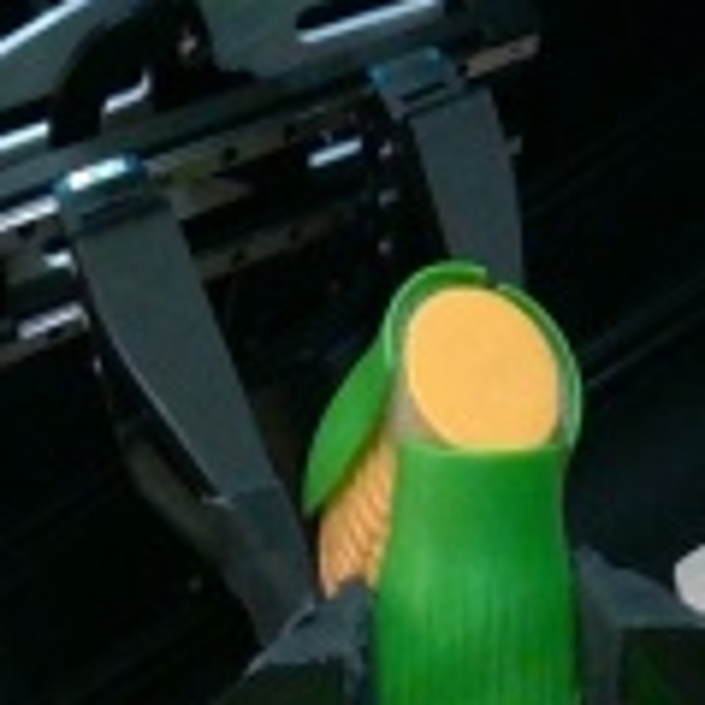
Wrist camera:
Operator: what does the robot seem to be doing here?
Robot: gripping or holding a toy corn
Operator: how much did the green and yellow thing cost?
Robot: can't tell from a photo
Operator: Could you check if the green husk at <488, 666> is closer to the camera than 0.06 metres? (yes/no)
Robot: No
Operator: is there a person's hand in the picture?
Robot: no, there's no hand in view.
